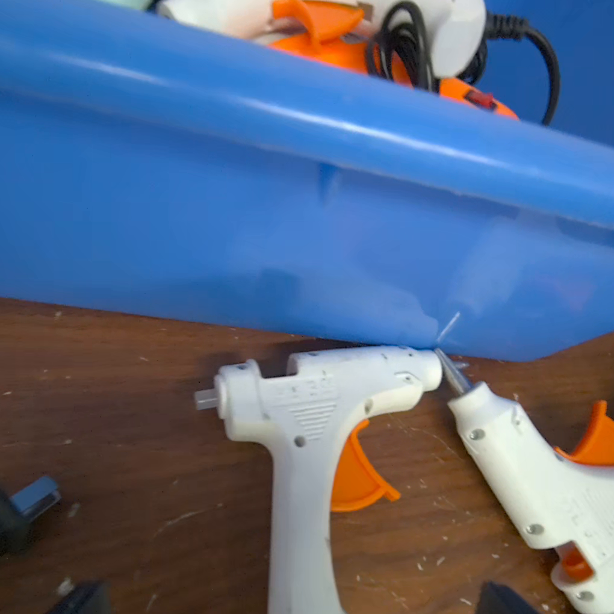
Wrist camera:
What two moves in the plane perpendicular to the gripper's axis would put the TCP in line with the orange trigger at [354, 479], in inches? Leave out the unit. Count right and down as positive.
[+1.1, +1.1]
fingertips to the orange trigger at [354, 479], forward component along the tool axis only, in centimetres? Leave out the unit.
6.5
